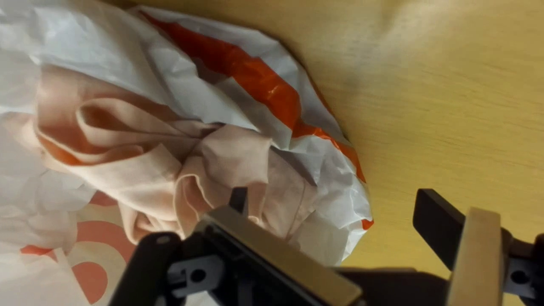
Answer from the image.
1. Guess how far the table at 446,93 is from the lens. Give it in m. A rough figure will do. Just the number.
0.21
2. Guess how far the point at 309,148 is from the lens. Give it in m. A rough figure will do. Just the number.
0.22
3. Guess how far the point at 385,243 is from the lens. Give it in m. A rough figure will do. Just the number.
0.38
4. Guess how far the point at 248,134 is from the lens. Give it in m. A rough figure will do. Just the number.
0.19
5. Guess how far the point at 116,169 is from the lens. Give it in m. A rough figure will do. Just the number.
0.15
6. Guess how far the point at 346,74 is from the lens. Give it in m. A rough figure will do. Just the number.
0.21
